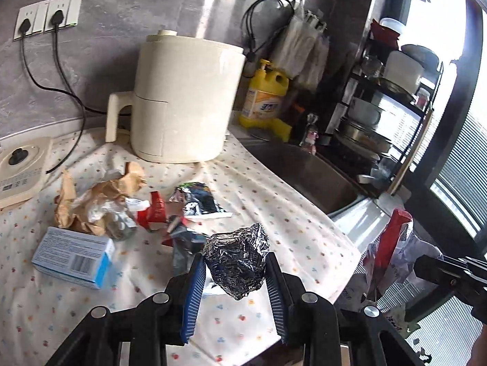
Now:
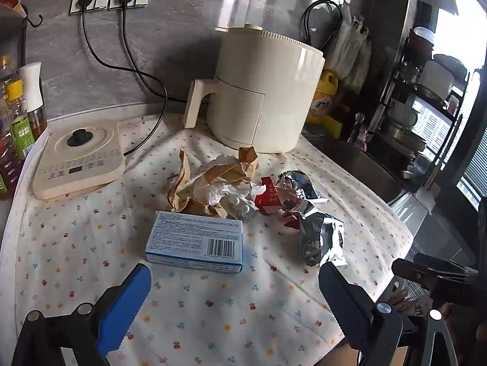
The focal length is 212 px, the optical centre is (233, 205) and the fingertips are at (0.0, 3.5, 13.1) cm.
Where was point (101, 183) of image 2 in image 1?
[23, 199]
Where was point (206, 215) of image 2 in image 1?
[84, 231]
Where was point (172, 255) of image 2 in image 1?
[47, 267]
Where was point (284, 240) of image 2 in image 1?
[160, 260]
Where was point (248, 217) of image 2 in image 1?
[126, 235]
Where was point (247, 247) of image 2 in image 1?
[115, 266]
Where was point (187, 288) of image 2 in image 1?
[59, 297]
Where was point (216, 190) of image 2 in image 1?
[95, 207]
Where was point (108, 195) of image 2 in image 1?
[25, 211]
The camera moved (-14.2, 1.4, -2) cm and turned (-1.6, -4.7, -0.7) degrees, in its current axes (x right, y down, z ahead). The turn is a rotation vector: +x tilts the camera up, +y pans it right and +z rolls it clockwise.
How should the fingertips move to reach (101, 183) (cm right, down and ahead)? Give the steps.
Match in image 1: (23, 199)
Lens distortion: too large to triangulate
Depth by eye ≈ 27.2 cm
Right of the camera ≈ -19.7 cm
Down from the camera ≈ -3.3 cm
Offset = (right, down, depth) - fingertips = (-19.7, -3.3, 27.2) - (0.0, 3.5, 13.1) = (-19.7, -6.8, 14.1) cm
Between the fingers? no
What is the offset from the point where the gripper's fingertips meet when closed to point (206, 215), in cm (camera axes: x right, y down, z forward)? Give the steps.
Match in image 1: (84, 231)
Lens distortion: too large to triangulate
Depth by eye ≈ 26.2 cm
Right of the camera = (x - centre x) × depth / focal length = (206 - 233) × 26.2 / 212 = -3.3 cm
Down from the camera = (y - centre y) × depth / focal length = (215 - 205) × 26.2 / 212 = 1.2 cm
Offset = (right, down, depth) - fingertips = (-3.3, 1.2, 26.2) - (0.0, 3.5, 13.1) = (-3.3, -2.3, 13.1) cm
Between the fingers? no
